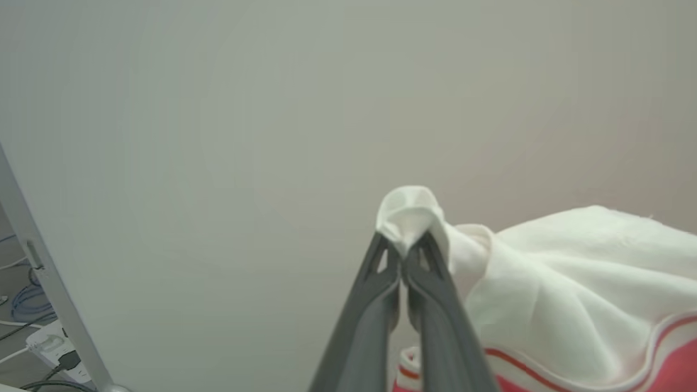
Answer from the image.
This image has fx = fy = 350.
The point at x=324, y=127 is at a depth of 31.3 cm.
The scene depth at the point at x=293, y=102 is 31.2 cm.
The distance between the lens and the point at x=261, y=130 is 33.4 cm.
